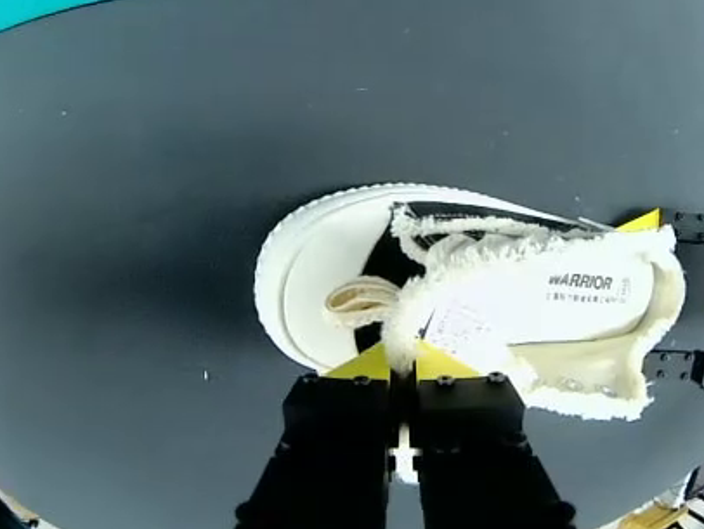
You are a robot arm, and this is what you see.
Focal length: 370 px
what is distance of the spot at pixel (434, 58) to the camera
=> Approx. 7.4 inches
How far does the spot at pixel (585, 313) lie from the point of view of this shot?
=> Approx. 7.5 inches
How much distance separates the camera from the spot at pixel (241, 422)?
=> Approx. 8.0 inches
